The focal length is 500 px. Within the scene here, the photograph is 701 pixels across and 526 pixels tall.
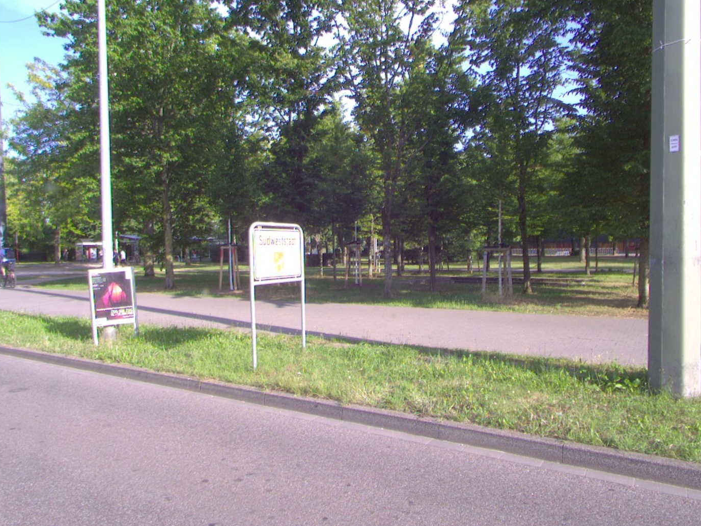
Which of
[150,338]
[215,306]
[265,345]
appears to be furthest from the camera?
[215,306]

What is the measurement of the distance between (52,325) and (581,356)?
9383 mm

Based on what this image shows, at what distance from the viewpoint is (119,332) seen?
8565 mm

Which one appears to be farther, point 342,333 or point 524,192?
point 524,192

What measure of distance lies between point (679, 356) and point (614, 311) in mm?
5582

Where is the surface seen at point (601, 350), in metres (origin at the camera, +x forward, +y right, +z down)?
(6.54, 3.32, 1.11)

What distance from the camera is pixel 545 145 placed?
11.7 metres

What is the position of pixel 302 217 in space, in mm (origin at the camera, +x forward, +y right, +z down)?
(14416, -1377, -1254)

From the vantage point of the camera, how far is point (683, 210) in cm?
450

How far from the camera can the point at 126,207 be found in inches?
699

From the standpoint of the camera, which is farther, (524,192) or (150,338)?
(524,192)

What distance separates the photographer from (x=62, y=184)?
23086 mm

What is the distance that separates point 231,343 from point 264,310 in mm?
3736

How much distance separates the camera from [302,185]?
14.4m

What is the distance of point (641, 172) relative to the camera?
8.63m

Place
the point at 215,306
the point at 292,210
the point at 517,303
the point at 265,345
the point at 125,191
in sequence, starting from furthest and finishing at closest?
the point at 125,191 → the point at 292,210 → the point at 215,306 → the point at 517,303 → the point at 265,345

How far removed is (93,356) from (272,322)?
3261mm

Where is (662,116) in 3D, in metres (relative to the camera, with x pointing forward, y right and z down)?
(4.64, 2.93, -1.33)

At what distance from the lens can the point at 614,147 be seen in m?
9.58

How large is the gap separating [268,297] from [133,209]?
23.3 ft

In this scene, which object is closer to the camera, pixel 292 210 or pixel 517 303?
pixel 517 303

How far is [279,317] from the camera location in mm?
10130

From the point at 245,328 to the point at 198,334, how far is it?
39.9 inches
